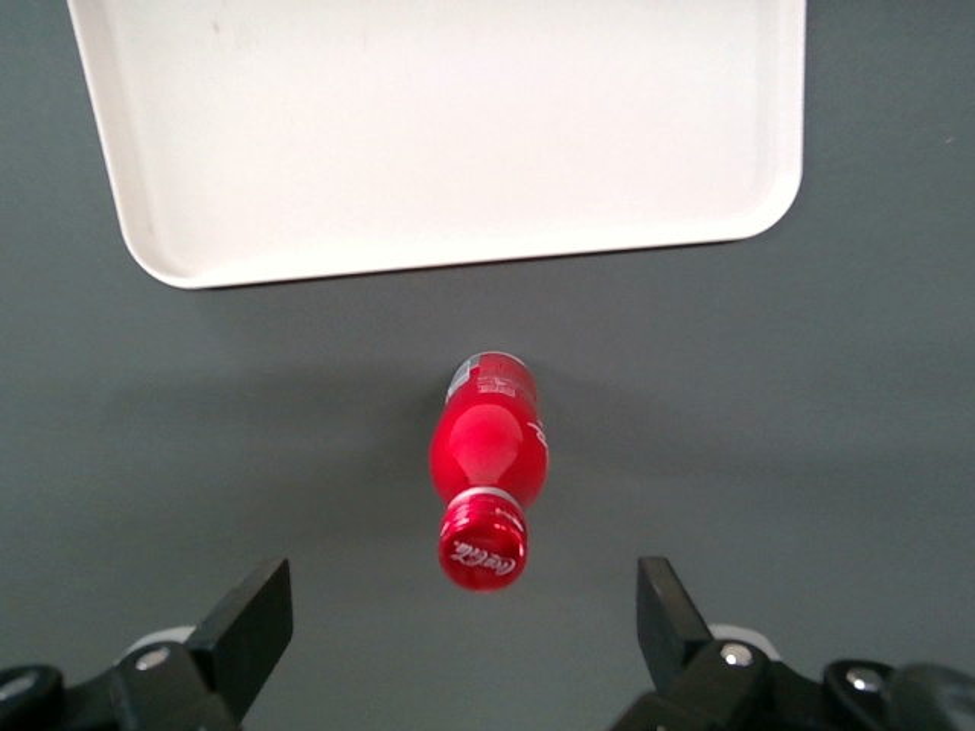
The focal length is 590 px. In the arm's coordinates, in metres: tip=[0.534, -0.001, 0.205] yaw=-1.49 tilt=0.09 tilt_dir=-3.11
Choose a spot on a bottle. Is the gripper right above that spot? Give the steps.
Bottle: at (489, 450)
Where the gripper would land: (462, 524)
Error right in the picture: about 0.009 m
Error up in the picture: about 0.006 m
Picture right, in the arm's axes = (cos(yaw), sin(yaw)) = (cos(-1.49), sin(-1.49)) = (0.081, -0.997)
Picture up, in the arm's axes = (-sin(yaw), cos(yaw)) = (0.997, 0.081)
Move = error right * picture right + error up * picture up = 0.009 * (0.081, -0.997) + 0.006 * (0.997, 0.081) = (0.007, -0.008) m
New position = tip + move = (0.534, -0.001) + (0.007, -0.008) = (0.541, -0.009) m
Distance to move = sqrt(0.007^2 + (-0.008)^2) = 0.011 m
Lined up (within 0.02 m)? 0.011 < 0.02, so yes
